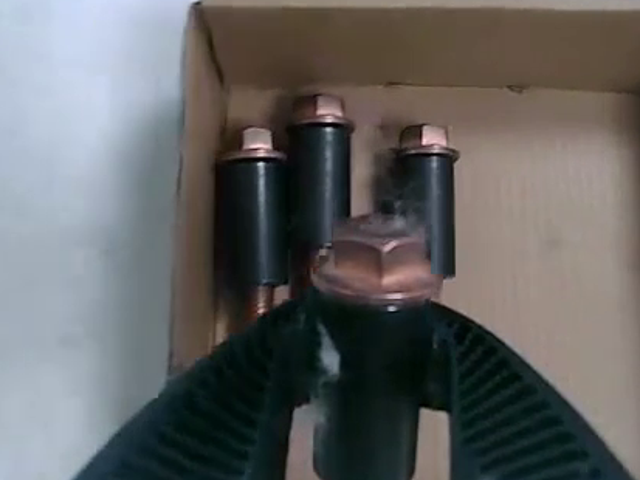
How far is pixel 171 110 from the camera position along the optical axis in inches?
8.54

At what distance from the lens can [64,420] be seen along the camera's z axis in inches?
8.02

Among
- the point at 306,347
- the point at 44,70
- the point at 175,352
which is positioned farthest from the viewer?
the point at 44,70

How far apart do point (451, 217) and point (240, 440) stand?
0.371ft

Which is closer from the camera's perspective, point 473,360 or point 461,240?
point 473,360

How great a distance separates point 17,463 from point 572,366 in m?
0.155

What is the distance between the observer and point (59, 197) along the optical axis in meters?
0.214

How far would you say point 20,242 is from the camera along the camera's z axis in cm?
21.2

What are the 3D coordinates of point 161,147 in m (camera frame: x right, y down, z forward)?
(-0.047, -0.028, 0.215)

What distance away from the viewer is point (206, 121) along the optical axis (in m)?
0.190

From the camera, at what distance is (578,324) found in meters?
0.201

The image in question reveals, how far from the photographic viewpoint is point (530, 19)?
6.61 inches

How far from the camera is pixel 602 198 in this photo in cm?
20.6

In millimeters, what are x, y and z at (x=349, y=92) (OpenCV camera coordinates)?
(9, -46, 214)

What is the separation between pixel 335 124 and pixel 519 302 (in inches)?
2.95

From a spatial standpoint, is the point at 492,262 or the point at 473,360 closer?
the point at 473,360

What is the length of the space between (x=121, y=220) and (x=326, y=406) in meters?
0.113

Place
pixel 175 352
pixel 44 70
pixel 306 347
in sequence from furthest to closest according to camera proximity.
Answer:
pixel 44 70, pixel 175 352, pixel 306 347

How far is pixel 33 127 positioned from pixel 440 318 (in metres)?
0.149

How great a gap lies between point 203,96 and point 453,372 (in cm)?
11.1

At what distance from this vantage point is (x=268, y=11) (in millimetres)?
171

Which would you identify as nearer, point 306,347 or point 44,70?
point 306,347

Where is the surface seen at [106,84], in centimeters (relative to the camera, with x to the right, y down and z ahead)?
(-6.5, -4.8, 21.9)
